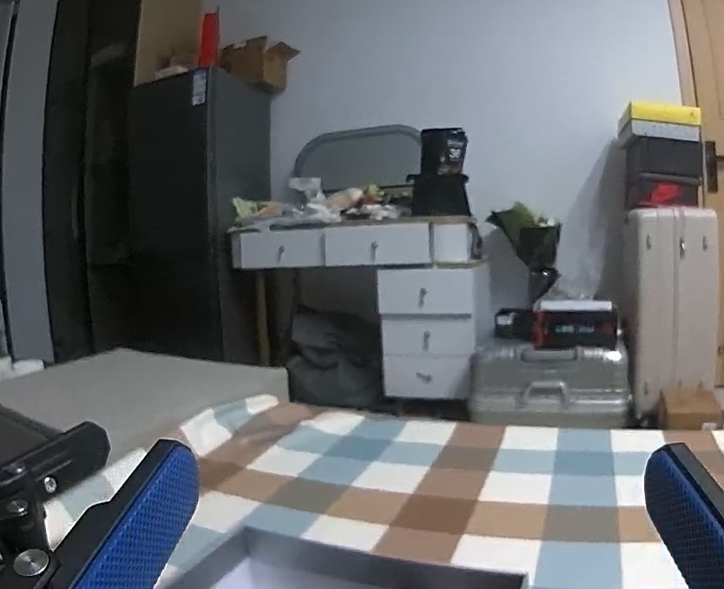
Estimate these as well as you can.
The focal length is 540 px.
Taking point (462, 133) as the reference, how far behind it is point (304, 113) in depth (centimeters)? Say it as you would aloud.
sixty-five centimetres
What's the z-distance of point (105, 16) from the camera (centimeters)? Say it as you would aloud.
two hundred thirty-three centimetres
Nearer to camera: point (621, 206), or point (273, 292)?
point (621, 206)
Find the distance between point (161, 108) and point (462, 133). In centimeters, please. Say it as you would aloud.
one hundred thirty-one centimetres
